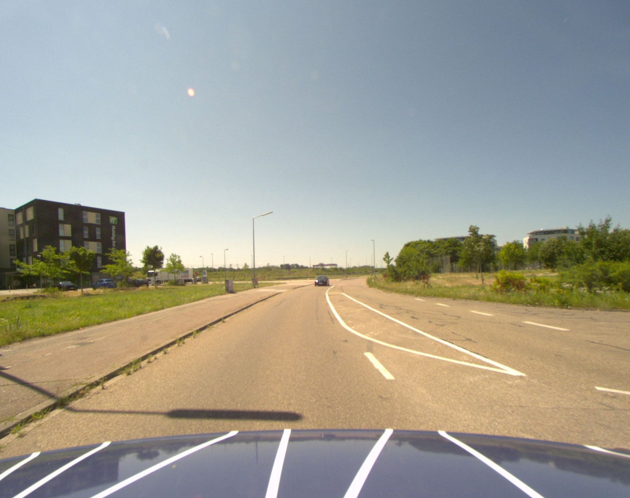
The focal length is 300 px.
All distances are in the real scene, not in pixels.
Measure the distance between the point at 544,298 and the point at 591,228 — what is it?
4.99 meters

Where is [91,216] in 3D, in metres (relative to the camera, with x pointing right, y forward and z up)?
(-45.52, 57.81, 6.49)

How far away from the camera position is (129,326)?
938cm

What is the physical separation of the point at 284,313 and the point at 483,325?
7.40 meters

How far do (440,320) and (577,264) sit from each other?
10.7 meters

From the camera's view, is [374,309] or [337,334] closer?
[337,334]

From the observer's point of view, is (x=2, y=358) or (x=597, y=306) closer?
(x=2, y=358)

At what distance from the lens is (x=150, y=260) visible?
37735 millimetres

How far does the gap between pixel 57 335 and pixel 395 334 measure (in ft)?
31.2

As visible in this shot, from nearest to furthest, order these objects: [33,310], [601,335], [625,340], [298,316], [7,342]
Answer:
[7,342], [625,340], [601,335], [298,316], [33,310]

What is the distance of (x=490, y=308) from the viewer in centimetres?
1539

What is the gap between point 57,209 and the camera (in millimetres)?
52986

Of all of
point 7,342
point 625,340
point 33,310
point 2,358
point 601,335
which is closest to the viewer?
point 2,358

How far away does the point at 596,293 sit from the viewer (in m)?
14.7

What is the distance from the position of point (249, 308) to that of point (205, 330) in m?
5.93

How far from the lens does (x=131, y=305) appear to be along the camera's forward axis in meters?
15.6

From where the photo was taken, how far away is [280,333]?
28.0 feet

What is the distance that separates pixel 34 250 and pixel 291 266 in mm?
47603

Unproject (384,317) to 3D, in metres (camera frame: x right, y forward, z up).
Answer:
(2.71, 12.14, -2.78)

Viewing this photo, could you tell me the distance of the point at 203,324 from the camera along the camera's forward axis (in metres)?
9.65

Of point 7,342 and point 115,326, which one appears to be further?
point 115,326

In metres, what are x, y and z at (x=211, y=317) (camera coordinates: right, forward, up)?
(-4.10, 11.28, -2.69)

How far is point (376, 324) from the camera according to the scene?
1049cm
